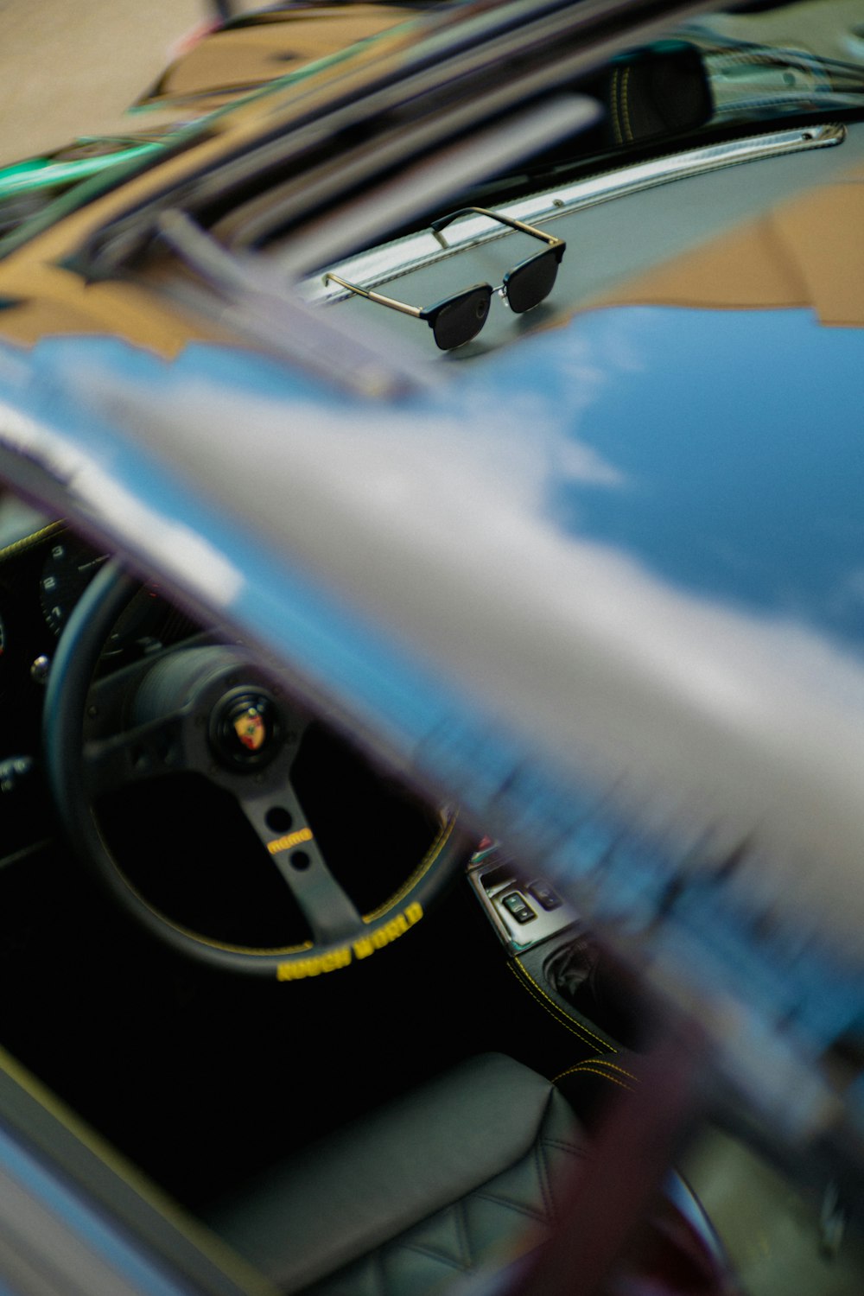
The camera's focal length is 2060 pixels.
### Length of the black steering wheel rim seen at 109,868 (longest side)? Reply in plain English.
I'd put the black steering wheel rim seen at 109,868 at 1.1 feet.

### Where along the depth axis is the steering wheel seen at 235,761, counting from the camera? Reply in plain English.
Its depth is about 5.6 feet.

### Is the breadth of the chrome accent strip seen at 568,202 smaller than 0.12 feet? Write 1 for yes and 0 for no.
1

### What is the maximum extent of the steering wheel seen at 235,761? Reply in plain English.
Around 1.2 feet, longest side.

### When you look at this picture and think about how far things are from the camera, which would you say is nearer, the sunglasses seen at 477,298 or the chrome accent strip seen at 568,202? Reply in plain English.
The sunglasses sits closer.

